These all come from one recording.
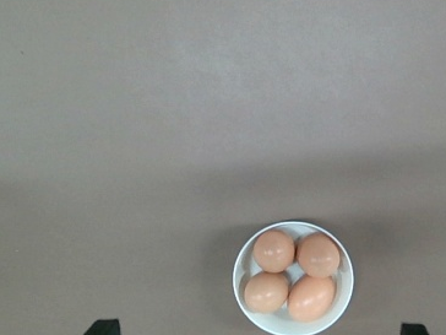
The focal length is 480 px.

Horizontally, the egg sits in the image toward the right.
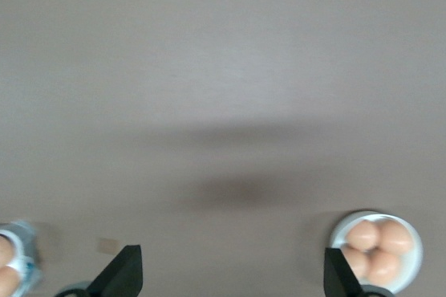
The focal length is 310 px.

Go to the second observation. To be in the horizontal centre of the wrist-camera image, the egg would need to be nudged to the left.
